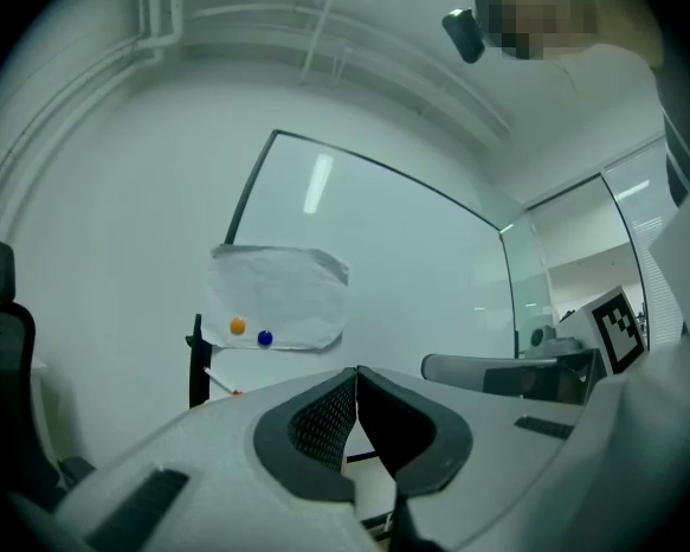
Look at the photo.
Camera-to-point at 333,168 range in cm? Write numbers in words. Answer: Fifty centimetres.
Find the depth of the point at 432,335. Use cm. Write numbers in words. Answer: Forty-seven centimetres.
What's the distance to the point at 398,350 from the camera position in cm? Write numbers in words. Answer: Forty-two centimetres.
How far off is the point at 349,123 from the point at 466,252 in cm? Write numbers in words. Answer: One hundred seventeen centimetres.
